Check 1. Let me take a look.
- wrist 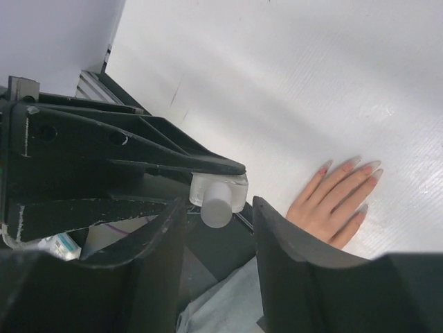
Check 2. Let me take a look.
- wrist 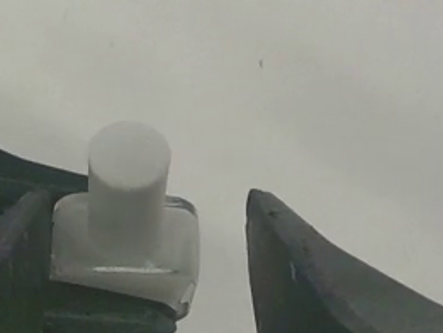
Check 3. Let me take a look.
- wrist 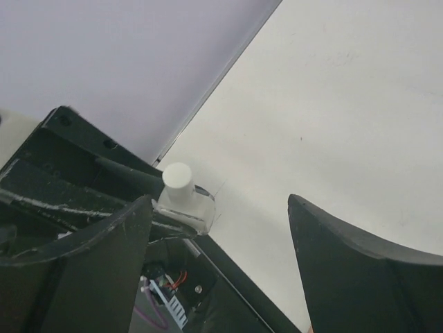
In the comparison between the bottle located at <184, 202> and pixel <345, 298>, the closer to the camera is pixel <345, 298>.
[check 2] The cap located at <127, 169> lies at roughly 12.4 centimetres from the camera.
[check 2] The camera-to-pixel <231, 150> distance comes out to 51.1 centimetres.
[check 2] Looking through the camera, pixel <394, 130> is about 48.9 centimetres away.
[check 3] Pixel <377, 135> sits 46.9 centimetres from the camera.
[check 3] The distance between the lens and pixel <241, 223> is 53.7 centimetres.
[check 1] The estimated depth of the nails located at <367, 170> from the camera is 34.1 centimetres.
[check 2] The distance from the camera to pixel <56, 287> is 14.4 centimetres.
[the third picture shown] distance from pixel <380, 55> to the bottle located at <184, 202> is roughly 54.1 centimetres
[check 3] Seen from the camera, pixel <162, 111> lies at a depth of 73.8 centimetres.
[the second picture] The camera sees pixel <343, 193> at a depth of 48.5 centimetres.
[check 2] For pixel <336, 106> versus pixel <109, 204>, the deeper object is pixel <336, 106>.
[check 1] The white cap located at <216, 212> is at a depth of 13.7 centimetres.
